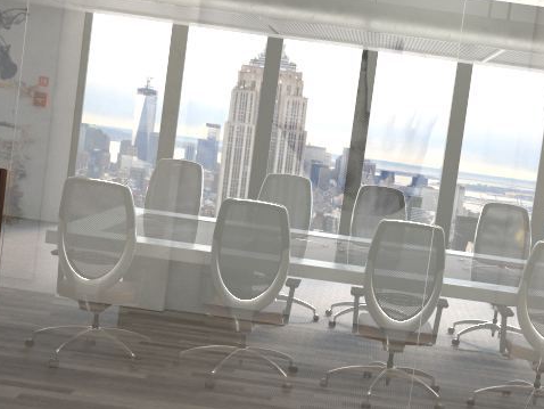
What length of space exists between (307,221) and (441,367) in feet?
2.38

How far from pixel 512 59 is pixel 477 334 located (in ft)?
3.29

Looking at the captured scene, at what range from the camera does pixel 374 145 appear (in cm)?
363

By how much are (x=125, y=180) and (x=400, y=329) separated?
3.73ft

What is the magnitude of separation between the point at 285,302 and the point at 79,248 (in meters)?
0.78

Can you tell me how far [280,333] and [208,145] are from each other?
2.41 ft

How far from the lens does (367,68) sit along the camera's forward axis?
11.8ft

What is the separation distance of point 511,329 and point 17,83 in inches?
78.8

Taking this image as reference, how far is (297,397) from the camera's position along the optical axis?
3.74 metres

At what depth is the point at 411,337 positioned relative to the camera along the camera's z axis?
3.67 m

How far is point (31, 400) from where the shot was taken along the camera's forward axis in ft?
12.6

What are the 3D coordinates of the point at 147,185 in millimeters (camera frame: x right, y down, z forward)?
(-449, -71, 3728)

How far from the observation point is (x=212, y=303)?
3738mm

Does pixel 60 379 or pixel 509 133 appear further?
pixel 60 379

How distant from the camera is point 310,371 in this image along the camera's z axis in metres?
3.72

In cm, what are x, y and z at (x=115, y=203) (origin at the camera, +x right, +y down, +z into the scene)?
(-57, 0, 375)

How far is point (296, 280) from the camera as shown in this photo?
370cm

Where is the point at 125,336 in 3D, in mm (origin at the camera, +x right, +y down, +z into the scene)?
(-533, 485, 3782)

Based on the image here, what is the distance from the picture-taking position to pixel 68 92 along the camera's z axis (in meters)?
3.73
